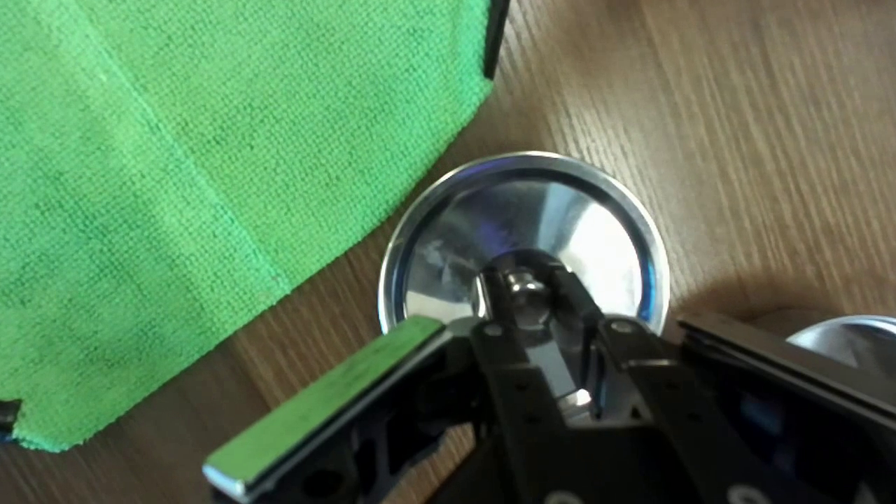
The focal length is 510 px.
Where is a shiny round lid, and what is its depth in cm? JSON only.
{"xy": [521, 200], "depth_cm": 17.6}
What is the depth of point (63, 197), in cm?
16.7
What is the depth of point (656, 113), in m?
0.185
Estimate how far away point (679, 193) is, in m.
0.190
